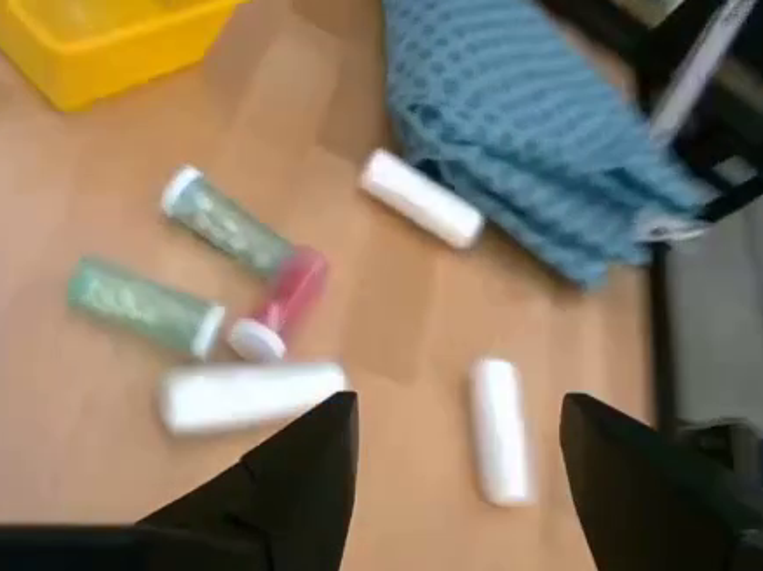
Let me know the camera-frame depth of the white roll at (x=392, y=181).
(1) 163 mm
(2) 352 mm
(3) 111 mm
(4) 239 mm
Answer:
2
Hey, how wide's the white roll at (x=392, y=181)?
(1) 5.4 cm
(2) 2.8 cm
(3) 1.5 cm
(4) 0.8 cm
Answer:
2
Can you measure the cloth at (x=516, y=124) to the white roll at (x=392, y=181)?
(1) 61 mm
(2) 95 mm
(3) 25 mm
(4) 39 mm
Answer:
2
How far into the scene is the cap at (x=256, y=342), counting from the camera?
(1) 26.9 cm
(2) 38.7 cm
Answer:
1
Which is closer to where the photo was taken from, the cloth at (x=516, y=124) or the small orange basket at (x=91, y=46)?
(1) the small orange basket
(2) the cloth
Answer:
1
